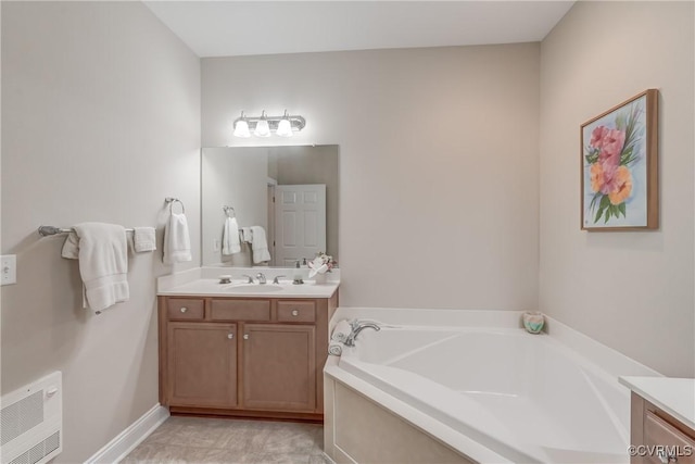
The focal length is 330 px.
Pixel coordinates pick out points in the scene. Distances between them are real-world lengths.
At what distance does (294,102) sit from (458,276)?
74.6 inches

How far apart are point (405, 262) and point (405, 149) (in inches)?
34.7

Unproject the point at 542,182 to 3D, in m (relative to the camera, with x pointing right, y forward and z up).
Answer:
(1.44, 2.46, 0.37)

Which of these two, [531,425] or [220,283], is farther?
[220,283]

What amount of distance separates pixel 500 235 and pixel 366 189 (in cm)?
108

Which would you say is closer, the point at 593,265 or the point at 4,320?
the point at 4,320

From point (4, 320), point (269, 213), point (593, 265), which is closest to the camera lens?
point (4, 320)

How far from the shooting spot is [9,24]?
1.31 metres

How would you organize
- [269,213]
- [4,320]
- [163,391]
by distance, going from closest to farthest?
[4,320], [163,391], [269,213]

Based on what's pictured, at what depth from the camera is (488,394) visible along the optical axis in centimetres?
226

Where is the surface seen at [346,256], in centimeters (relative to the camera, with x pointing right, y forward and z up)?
(0, 267, -20)

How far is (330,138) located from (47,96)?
66.6 inches

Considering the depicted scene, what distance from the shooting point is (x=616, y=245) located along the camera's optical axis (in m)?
1.68

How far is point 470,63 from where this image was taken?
2.54m

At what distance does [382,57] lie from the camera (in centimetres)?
261

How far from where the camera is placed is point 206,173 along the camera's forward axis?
2812 millimetres

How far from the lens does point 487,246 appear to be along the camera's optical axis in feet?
8.34

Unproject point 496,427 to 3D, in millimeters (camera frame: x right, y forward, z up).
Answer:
(580, 1297, -760)

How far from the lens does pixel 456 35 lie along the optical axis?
2.41 metres

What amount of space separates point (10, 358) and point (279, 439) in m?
1.42

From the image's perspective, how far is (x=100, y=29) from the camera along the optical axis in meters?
1.77

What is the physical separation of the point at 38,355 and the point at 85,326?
0.25 meters

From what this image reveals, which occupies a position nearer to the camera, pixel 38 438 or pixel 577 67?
pixel 38 438
